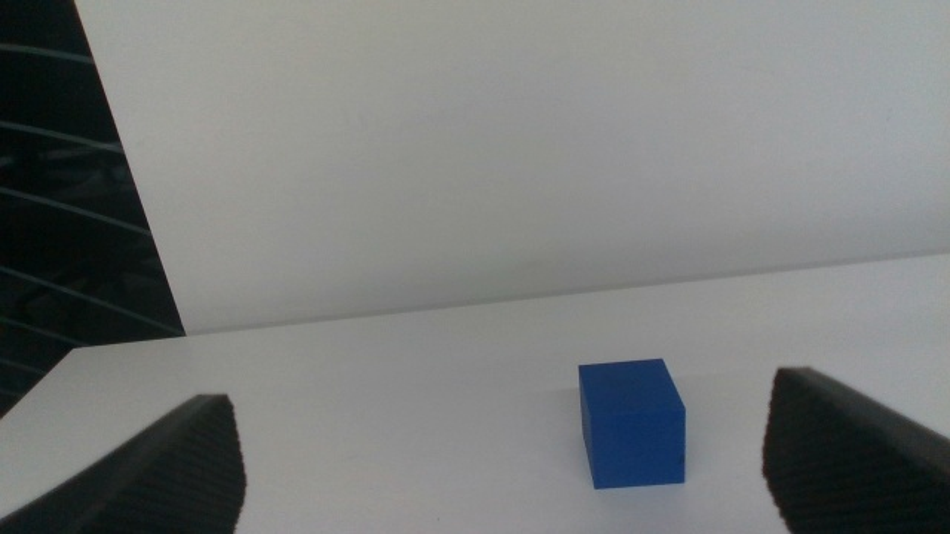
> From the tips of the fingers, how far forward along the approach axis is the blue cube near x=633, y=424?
0.196 m
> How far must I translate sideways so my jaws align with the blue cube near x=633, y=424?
right: 0.079 m
